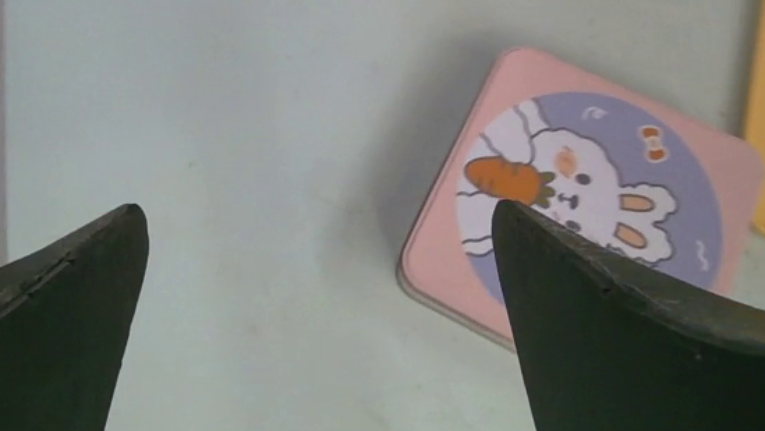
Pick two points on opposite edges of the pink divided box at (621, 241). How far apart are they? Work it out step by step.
True size ≈ 18.1 cm
Opposite edges: (445, 164), (727, 288)
Apparent size = √((727 − 445)² + (288 − 164)²) = 308 px
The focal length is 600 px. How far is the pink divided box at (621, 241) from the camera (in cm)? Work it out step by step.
Depth = focal length × true size / apparent size = 600 × 18.1 / 308 = 35.3 cm
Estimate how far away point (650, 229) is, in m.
0.37
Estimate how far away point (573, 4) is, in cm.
48.6
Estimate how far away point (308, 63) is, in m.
0.48
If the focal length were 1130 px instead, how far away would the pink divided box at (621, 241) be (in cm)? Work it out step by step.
Depth = focal length × true size / apparent size = 1130 × 18.1 / 308 = 66.4 cm
